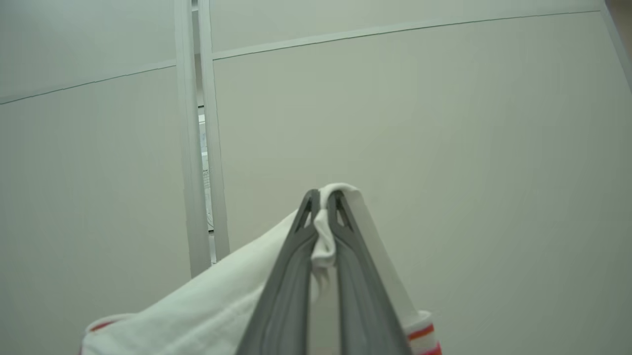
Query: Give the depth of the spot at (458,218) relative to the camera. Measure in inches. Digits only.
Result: 21.1
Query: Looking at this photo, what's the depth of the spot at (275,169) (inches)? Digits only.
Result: 22.4
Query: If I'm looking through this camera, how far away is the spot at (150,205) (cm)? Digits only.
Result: 54.9
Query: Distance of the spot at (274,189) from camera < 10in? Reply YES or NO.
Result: NO
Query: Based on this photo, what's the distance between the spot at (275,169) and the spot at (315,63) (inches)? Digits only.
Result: 11.2
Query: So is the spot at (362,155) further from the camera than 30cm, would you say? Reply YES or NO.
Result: YES
